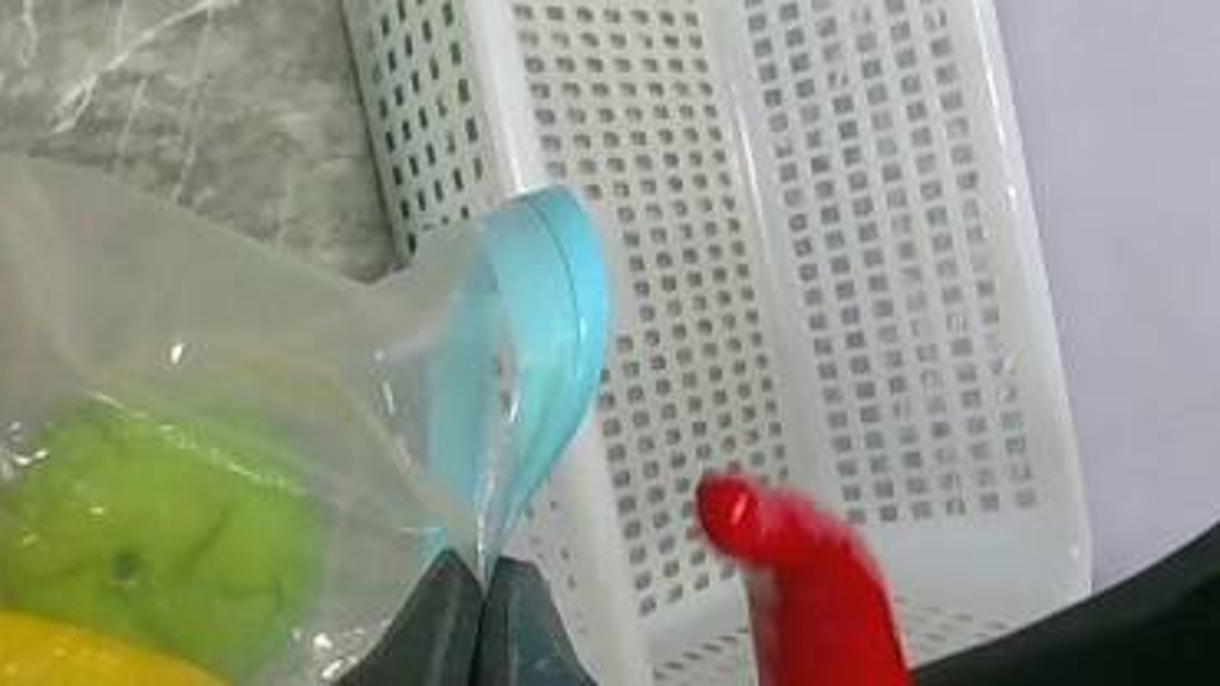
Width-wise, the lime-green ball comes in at 5.8 centimetres.
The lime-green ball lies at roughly 24.0 centimetres from the camera.
